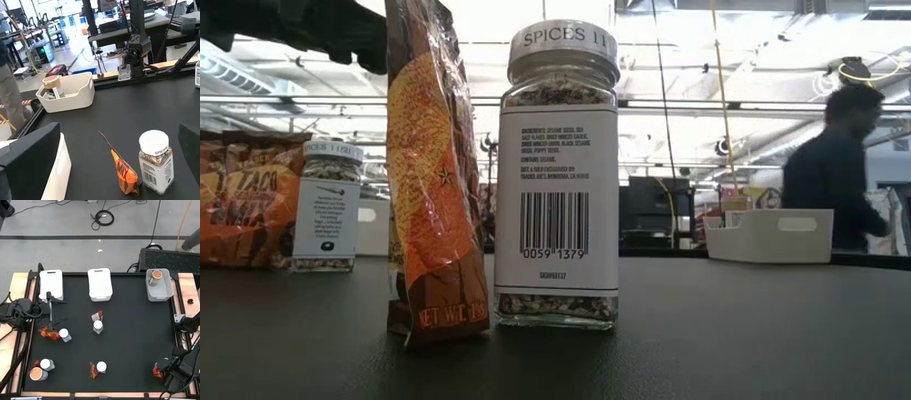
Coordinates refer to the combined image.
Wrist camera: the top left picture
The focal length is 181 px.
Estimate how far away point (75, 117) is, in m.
0.597
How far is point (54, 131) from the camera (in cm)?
9.5
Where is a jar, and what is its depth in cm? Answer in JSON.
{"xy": [156, 161], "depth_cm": 27.2}
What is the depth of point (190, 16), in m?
1.159
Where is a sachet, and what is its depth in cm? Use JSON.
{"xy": [123, 172], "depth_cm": 31.2}
